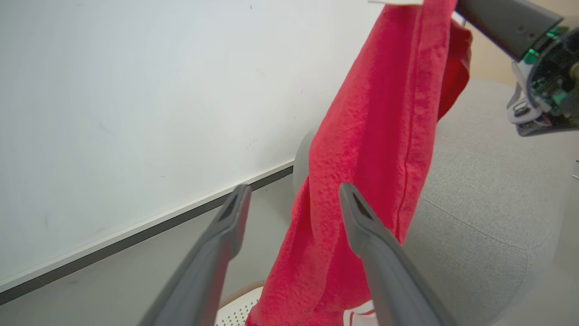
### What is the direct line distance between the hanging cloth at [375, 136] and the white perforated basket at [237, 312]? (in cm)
Roughly 46.6 cm.

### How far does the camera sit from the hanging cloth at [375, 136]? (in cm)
Roughly 14.3 cm.

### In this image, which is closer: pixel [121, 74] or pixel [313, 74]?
Pixel [121, 74].

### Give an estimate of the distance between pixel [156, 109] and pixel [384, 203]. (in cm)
Roughly 59.9 cm.

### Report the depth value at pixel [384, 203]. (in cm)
Roughly 15.1 cm.

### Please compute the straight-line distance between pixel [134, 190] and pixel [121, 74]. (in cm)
Roughly 31.1 cm.

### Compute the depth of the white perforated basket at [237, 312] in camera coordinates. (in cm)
Roughly 44.9 cm.

